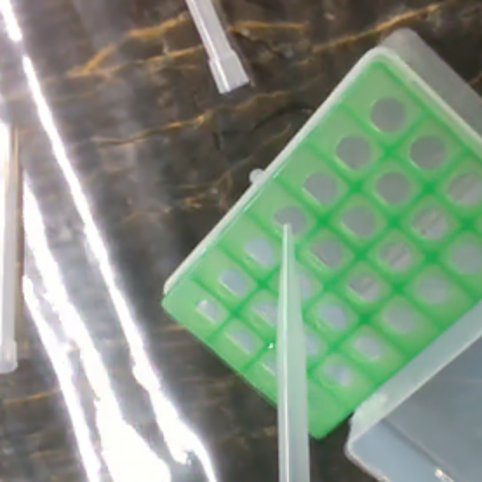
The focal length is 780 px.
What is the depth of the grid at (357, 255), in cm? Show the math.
Actual span ~ 12.1 cm
Endpoints: (244, 376), (468, 138)
Apparent span = sqrt((468 - 244)**2 + (376 - 138)**2) = 327 px
Distance = focal length * actual span / apparent span = 780 * 12.1 / 327 = 28.9 cm
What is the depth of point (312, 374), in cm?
29.6
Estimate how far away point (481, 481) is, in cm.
45.8
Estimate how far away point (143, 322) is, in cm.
45.7
